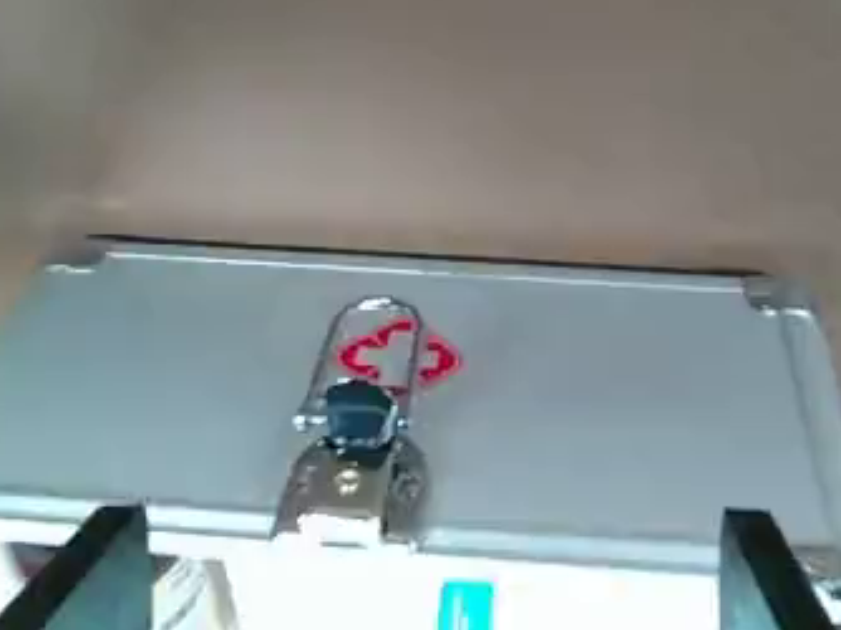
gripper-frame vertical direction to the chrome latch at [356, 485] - Down.
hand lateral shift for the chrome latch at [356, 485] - 2.4 cm left.
